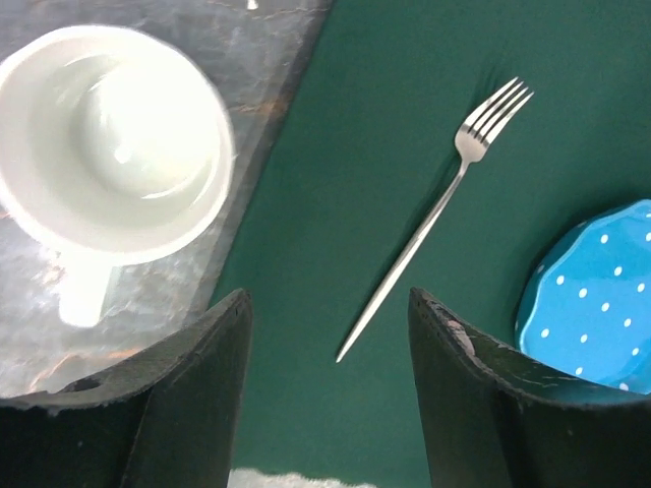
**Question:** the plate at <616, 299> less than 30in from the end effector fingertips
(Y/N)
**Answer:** Y.

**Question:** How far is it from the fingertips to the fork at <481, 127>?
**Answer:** roughly 20.3cm

